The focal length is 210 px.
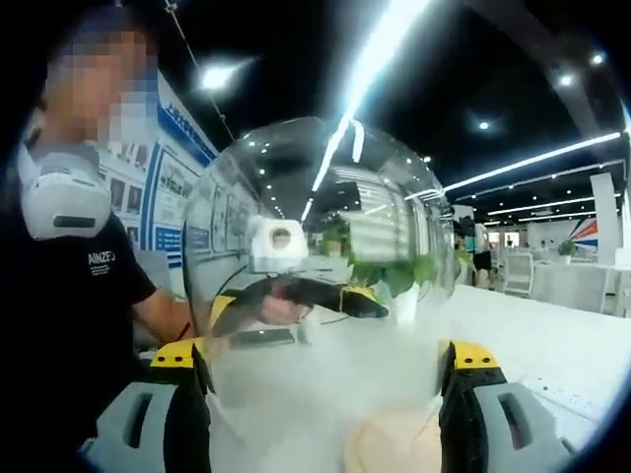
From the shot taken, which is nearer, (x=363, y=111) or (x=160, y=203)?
(x=160, y=203)

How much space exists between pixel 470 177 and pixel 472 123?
1.845 metres

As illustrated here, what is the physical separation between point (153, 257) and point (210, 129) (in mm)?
2267

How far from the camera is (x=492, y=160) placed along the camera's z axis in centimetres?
274.1

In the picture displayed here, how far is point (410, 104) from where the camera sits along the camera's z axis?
7.024 feet

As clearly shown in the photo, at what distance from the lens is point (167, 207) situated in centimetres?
169.3

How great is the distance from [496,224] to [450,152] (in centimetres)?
316.3

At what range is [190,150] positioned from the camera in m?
2.052

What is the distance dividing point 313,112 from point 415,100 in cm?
141.2

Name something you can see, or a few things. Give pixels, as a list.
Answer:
- black shirt (69,286)
- potted plant (399,281)
- white table (552,345)

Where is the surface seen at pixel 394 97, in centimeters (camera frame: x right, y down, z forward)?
(89.3, -186.0, 205.9)

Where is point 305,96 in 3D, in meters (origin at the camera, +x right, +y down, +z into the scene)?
(-0.246, -1.877, 2.165)

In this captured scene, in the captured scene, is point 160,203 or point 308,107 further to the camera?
point 308,107

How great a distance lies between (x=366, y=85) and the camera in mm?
1872

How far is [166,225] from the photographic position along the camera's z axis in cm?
170.0

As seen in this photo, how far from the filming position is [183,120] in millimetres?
1726

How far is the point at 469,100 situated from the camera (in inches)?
66.47

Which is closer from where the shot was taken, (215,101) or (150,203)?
(150,203)
